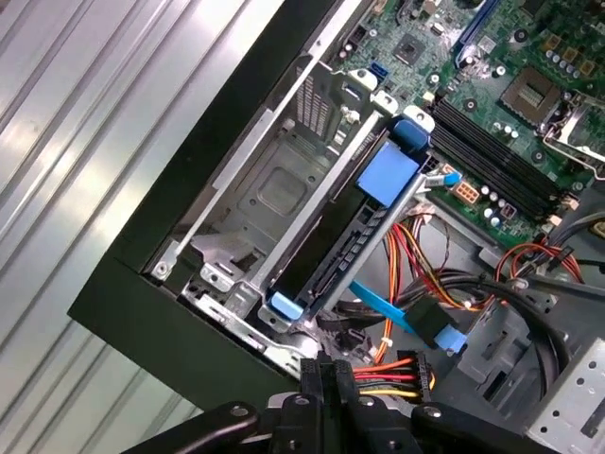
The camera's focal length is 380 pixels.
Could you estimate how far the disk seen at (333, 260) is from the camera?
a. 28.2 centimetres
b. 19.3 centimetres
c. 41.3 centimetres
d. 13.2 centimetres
b.
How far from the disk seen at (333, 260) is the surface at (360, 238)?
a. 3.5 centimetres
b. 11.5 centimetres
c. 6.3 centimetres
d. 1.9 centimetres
d.
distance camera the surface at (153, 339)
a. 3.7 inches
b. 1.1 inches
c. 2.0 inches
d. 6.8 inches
d.
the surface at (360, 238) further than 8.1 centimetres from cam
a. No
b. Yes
b.
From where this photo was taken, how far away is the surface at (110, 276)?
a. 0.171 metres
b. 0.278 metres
a.
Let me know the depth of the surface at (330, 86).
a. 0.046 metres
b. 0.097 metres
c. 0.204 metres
c.
